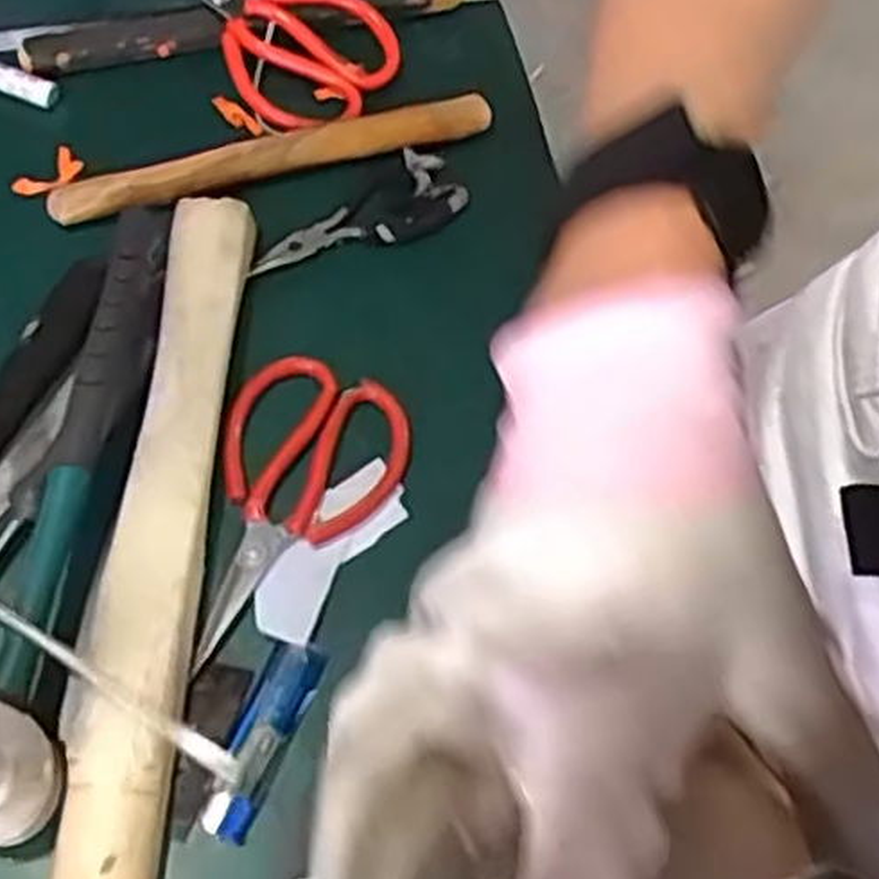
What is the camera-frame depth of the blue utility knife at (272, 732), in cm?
45.9
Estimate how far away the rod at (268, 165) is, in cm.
60.2
